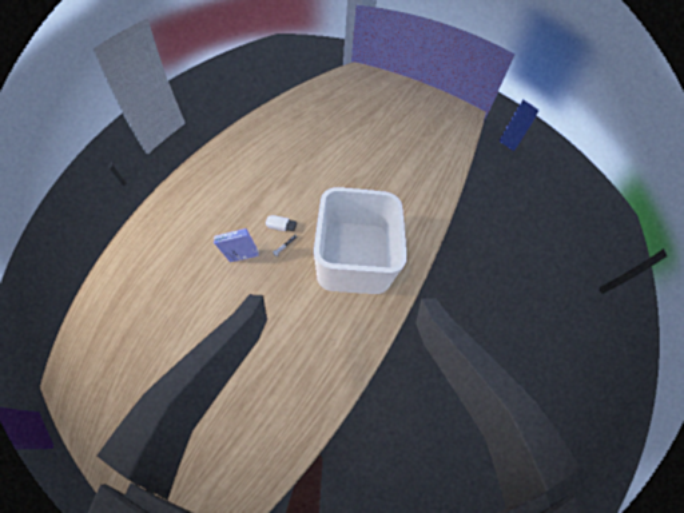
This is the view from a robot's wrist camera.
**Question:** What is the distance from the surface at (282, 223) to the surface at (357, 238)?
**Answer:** 14 centimeters.

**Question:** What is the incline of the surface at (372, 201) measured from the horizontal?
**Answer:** 89 degrees.

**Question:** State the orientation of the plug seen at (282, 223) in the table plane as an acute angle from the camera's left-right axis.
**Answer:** 13 degrees.

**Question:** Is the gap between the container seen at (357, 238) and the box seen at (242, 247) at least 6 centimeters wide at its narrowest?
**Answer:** Yes.

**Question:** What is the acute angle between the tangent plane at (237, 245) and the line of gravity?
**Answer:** 1 degree.

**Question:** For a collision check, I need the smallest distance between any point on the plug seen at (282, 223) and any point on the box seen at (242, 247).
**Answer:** 5 centimeters.

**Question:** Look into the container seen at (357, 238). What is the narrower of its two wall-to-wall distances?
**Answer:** 11 centimeters.

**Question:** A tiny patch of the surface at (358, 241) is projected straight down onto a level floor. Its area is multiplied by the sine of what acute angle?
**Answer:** 90 degrees.

